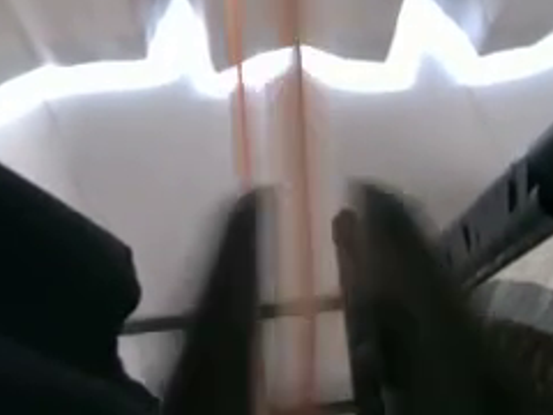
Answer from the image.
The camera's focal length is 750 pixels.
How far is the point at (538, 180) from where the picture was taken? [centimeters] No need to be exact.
36 centimeters.
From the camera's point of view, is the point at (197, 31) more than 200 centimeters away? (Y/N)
N.
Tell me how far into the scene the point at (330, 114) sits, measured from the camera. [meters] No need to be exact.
1.12 meters.
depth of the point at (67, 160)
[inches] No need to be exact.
43 inches.
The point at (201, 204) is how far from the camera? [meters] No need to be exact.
1.10 meters.
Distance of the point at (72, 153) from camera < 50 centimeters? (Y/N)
N.
